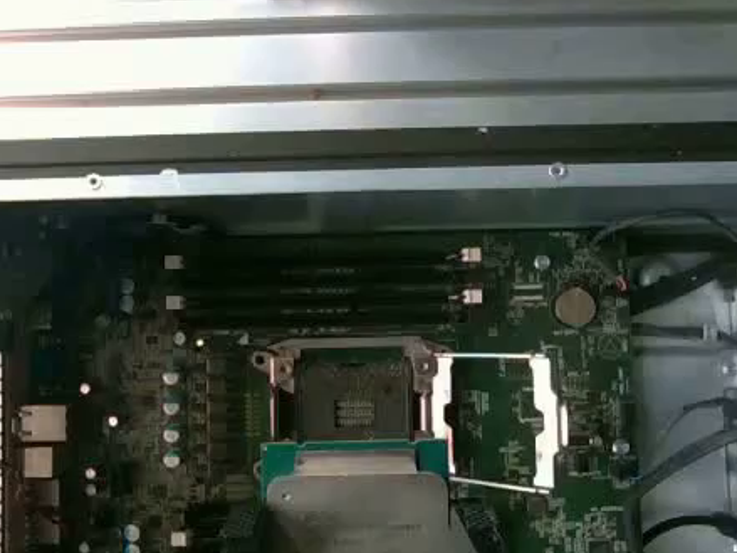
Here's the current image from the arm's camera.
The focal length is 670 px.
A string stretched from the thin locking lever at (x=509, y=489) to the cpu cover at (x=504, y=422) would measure 0.033 meters.
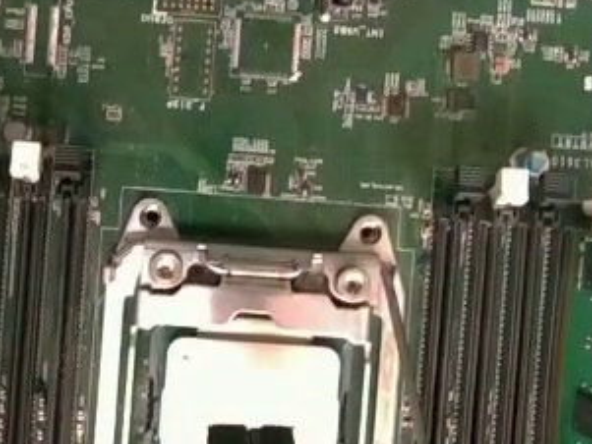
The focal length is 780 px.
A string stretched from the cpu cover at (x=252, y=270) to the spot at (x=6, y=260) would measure 0.061 meters.
